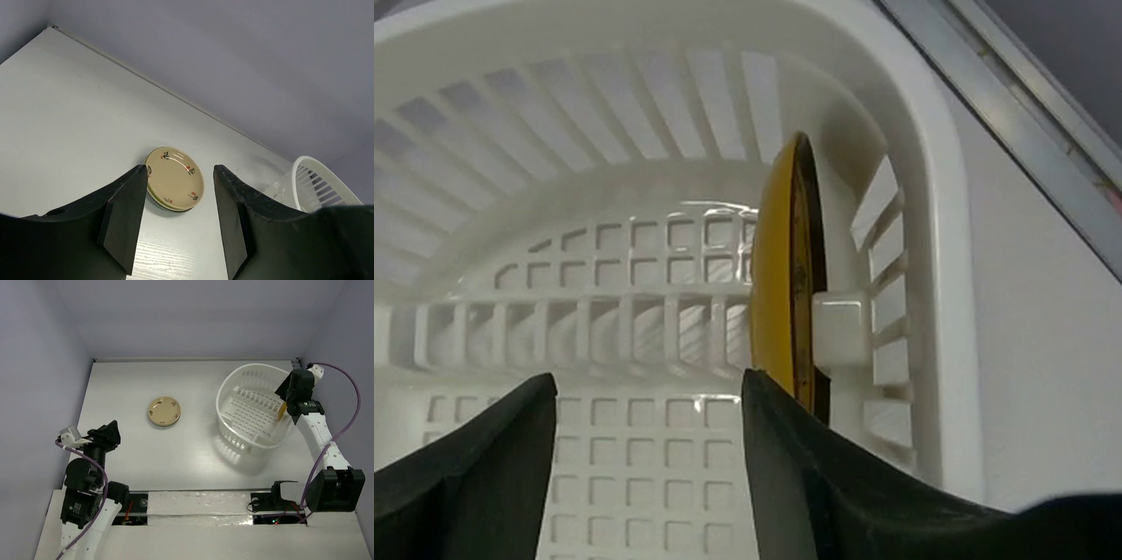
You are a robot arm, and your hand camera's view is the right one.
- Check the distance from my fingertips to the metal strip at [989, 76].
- 313 mm
